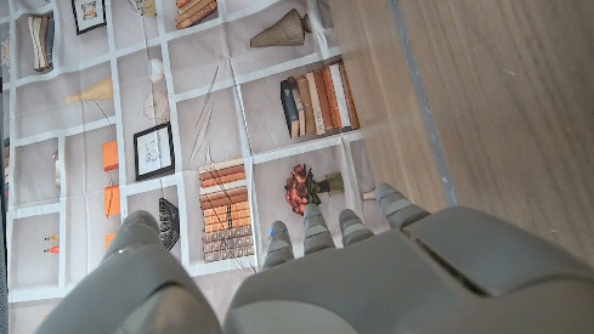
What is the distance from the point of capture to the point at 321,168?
548 mm

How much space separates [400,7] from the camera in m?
0.282

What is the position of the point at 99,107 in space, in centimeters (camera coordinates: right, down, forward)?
(-48.7, -13.4, 62.3)

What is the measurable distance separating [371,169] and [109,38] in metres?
0.702

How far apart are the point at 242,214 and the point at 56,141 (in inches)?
20.19

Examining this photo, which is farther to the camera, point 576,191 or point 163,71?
point 163,71

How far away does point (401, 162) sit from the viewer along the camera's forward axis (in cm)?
36.9

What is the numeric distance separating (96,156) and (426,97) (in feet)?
2.230

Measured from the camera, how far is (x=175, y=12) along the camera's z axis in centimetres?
65.6

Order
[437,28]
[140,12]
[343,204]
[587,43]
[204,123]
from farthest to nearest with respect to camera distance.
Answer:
[140,12], [204,123], [343,204], [437,28], [587,43]

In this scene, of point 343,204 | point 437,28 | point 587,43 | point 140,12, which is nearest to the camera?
point 587,43

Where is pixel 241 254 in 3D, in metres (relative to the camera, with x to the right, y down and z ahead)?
(-0.113, 0.162, 0.525)

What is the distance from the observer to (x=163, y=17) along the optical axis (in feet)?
2.154

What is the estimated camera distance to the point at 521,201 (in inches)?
7.10

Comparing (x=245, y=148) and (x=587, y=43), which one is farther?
(x=245, y=148)

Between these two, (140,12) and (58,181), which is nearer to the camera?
(58,181)

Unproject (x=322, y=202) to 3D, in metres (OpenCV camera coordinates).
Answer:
(0.048, 0.065, 0.534)

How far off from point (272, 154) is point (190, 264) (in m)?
0.269

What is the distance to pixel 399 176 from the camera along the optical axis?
38.8 centimetres

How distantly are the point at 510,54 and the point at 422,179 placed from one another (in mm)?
166

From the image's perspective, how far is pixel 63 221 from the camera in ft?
1.864

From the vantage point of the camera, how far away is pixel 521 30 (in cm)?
15.7

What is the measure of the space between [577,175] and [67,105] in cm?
87.7
